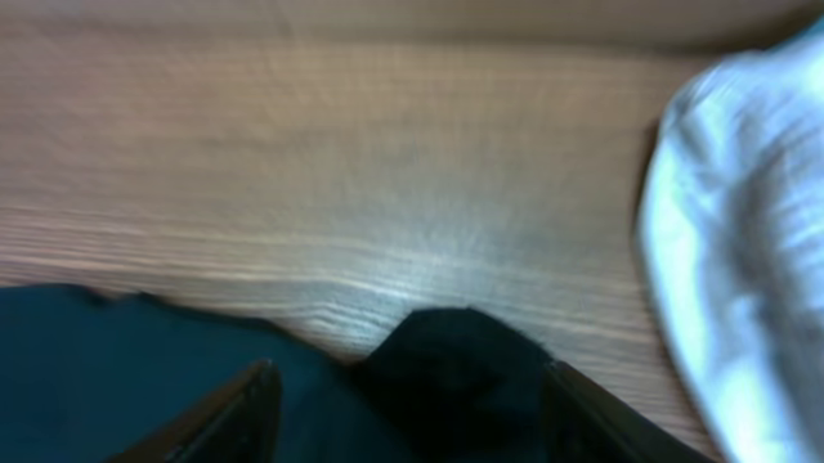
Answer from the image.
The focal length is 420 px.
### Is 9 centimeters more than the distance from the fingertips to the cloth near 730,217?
No

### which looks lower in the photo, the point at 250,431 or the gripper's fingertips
The point at 250,431

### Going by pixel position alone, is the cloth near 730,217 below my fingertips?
No

